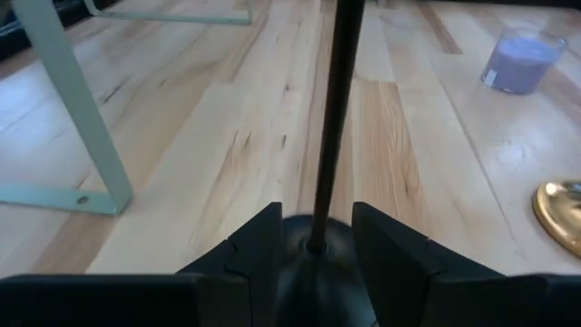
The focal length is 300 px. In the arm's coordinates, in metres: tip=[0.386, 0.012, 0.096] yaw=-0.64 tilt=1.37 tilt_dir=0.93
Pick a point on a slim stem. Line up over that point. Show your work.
Slim stem: pixel (331, 118)
Where the gripper would land: (319, 222)
Gap right in the picture ≈ 0.001 m
Gap up in the picture ≈ -0.010 m (measured in the arm's xy plane; from this camera angle, the point appears above the landing spot)
Picture right, in the arm's axes = (cos(yaw), sin(yaw)) = (cos(-0.64), sin(-0.64)) = (0.802, -0.597)
Picture up, in the arm's axes = (-sin(yaw), cos(yaw)) = (0.597, 0.802)
Move = gap right * picture right + gap up * picture up = 0.001 * (0.802, -0.597) + (-0.010) * (0.597, 0.802) = (-0.005, -0.009) m
Target = tip + move = (0.386, 0.012) + (-0.005, -0.009) = (0.381, 0.003) m
Distance to move = sqrt((-0.005)^2 + (-0.009)^2) = 0.010 m
Lined up already (within 0.02 m)? 0.010 < 0.02, so yes
